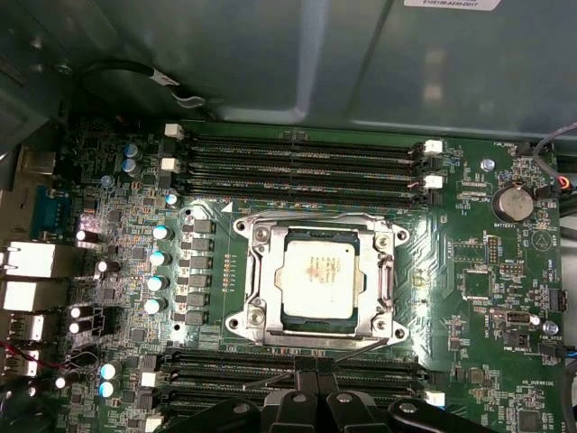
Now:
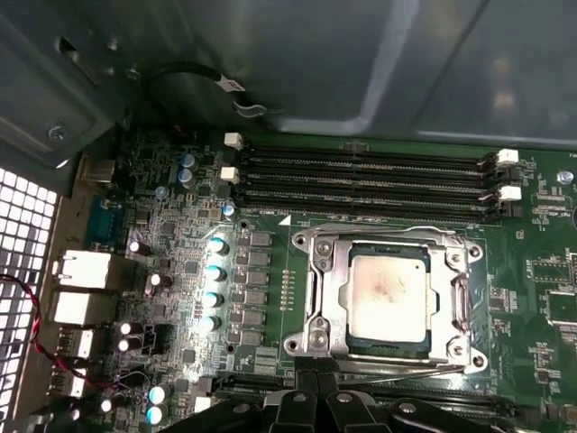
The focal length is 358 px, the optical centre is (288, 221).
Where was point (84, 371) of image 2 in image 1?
[36, 353]
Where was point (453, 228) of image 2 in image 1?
[384, 214]
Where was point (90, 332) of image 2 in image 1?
[41, 317]
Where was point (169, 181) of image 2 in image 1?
[114, 170]
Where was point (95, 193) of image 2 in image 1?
[39, 184]
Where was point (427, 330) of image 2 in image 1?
[354, 308]
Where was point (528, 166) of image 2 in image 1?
[456, 154]
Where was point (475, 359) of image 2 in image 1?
[397, 332]
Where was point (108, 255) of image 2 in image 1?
[52, 246]
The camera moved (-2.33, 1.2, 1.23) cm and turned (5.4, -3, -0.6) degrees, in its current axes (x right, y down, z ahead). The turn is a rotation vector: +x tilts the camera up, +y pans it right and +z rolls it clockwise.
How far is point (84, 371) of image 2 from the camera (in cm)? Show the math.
In image 1: (36, 353)
Lens distortion: small
Without the rotation = (36, 353) rotated by (-5.4, 3, 0.6) degrees = (52, 385)
Shift in x = 52 - 84 = -32 px
Pixels from centre = 52 - 288 = -236 px
Depth = (focal length × move right - pixels from centre × move ahead) / shift = (358 × (-2.33) - (-236) × 1.23) / (-32) = (-834.14 - (-290.28)) / (-32) = -543.86 / (-32) = 17.0 cm
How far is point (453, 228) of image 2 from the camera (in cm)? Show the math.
In image 1: (384, 214)
Lens distortion: small
Without the rotation = (384, 214) rotated by (-5.4, 3, 0.6) degrees = (405, 249)
Shift in x = 405 - 453 = -48 px
Pixels from centre = 405 - 288 = 117 px
Depth = (focal length × move right - pixels from centre × move ahead) / shift = (358 × (-2.33) - 117 × 1.23) / (-48) = (-834.14 - 143.91) / (-48) = -978.05 / (-48) = 20.4 cm
